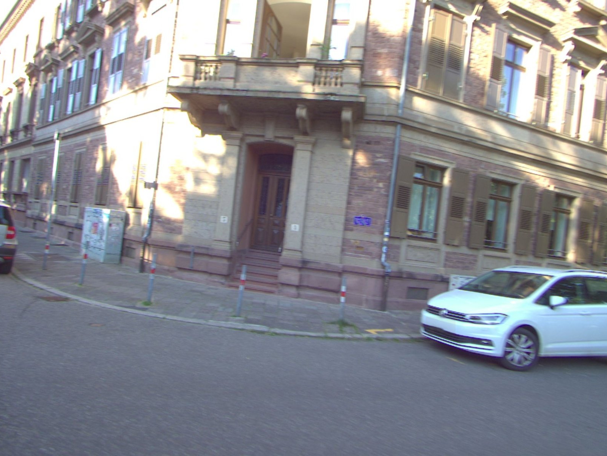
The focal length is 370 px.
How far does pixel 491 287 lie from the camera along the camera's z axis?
7.02 metres

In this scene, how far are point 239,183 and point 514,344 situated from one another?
7205mm

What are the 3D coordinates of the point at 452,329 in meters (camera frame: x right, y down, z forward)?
(2.39, 1.58, 6.08)

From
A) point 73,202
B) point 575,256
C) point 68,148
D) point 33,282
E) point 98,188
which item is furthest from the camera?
point 68,148

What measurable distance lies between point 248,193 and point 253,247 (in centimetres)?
164

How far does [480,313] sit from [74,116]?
17147mm

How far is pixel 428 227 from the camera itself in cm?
1099

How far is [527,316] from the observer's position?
234 inches

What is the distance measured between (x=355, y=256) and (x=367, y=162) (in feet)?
7.65

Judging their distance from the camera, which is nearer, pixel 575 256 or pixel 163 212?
pixel 163 212

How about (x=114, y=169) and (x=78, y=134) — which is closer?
(x=114, y=169)

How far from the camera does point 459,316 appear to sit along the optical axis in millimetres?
6183

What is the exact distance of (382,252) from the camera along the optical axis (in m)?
9.58

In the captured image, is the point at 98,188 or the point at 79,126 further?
the point at 79,126

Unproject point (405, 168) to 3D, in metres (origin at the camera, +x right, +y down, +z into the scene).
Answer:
(2.57, -1.43, 9.62)

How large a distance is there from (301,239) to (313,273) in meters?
0.88

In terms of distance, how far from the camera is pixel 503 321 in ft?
19.1

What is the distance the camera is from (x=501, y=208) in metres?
12.0

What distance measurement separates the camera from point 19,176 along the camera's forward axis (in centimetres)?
2160

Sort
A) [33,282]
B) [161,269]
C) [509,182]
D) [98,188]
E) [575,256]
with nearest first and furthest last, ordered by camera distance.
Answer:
[33,282], [161,269], [509,182], [575,256], [98,188]

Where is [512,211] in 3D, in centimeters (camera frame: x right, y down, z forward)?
(627, -46, 1147)

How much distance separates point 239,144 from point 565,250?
35.9ft

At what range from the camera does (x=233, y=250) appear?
10134 millimetres
